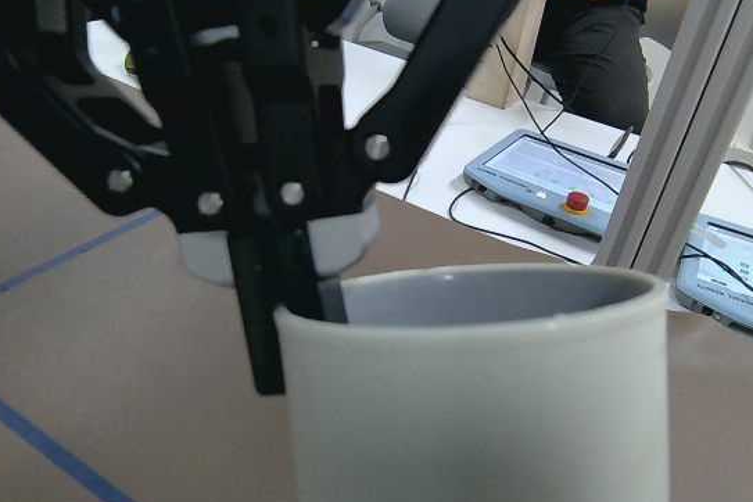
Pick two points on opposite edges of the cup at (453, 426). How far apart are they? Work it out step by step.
True span ~ 7.8 cm
Edges: (291, 428), (666, 424)
Span in pixels = sqrt((666 - 291)**2 + (428 - 424)**2) = 375 px
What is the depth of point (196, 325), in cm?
48.1
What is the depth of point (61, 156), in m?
0.14
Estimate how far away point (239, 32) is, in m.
0.12
